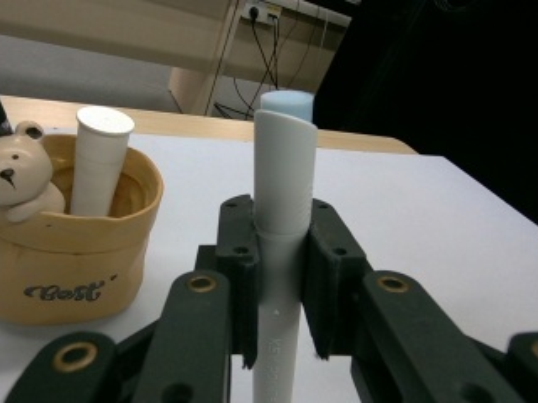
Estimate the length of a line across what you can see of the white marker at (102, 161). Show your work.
True size ≈ 2.1 cm
Endpoints: (76, 160), (121, 163)
Size in the image = √((121 − 76)² + (163 − 160)²) = 45 px
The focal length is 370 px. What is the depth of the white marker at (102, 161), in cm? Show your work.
Distance = focal length × true size / size in the image = 370 × 2.1 / 45 = 17.3 cm
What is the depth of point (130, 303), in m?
0.206
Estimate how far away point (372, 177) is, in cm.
46.8
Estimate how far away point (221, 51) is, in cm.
158.2
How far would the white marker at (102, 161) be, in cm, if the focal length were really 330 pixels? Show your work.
Distance = focal length × true size / size in the image = 330 × 2.1 / 45 = 15.4 cm
